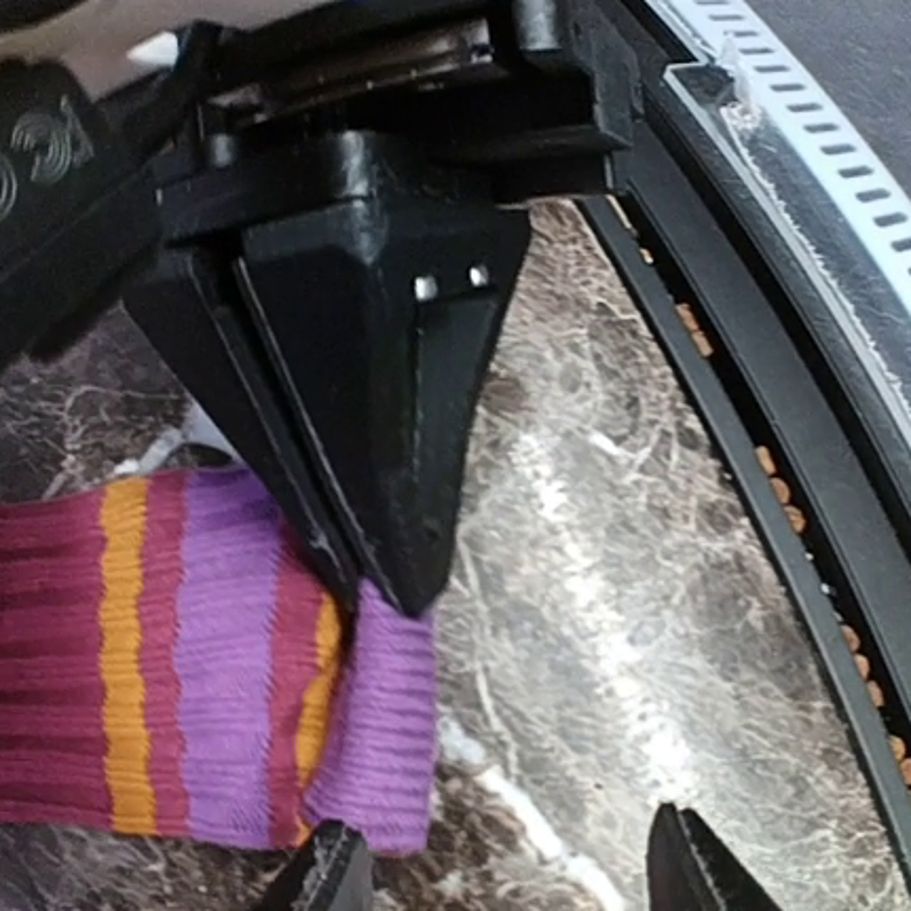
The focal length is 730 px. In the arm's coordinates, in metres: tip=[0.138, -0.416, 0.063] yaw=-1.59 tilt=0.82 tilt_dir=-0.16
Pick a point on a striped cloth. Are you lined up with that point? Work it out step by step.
Striped cloth: at (123, 656)
Where the gripper would land if it went straight down: (476, 816)
Offset right in the picture ≈ -0.074 m
Offset up in the picture ≈ 0.030 m
Picture right, in the arm's axes = (cos(yaw), sin(yaw)) = (cos(-1.59), sin(-1.59)) = (-0.019, -1.000)
Picture up, in the arm's axes = (-sin(yaw), cos(yaw)) = (1.000, -0.019)
Move = offset right * picture right + offset up * picture up = -0.074 * (-0.019, -1.000) + 0.030 * (1.000, -0.019) = (0.031, 0.073) m
New position = tip + move = (0.138, -0.416) + (0.031, 0.073) = (0.169, -0.343) m
Distance to move = sqrt(0.031^2 + 0.073^2) = 0.079 m
Lined up (within 0.02 m)? 0.079 >= 0.02, so no
